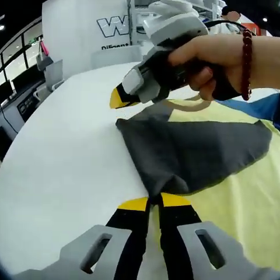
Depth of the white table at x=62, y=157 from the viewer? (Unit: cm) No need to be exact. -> 18 cm
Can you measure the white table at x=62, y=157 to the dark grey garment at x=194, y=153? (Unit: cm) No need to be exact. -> 20 cm
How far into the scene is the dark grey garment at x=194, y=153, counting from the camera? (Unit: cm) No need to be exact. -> 15 cm
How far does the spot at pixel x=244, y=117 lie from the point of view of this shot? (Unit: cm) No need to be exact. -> 21 cm
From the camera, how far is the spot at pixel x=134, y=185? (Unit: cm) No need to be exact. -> 14 cm
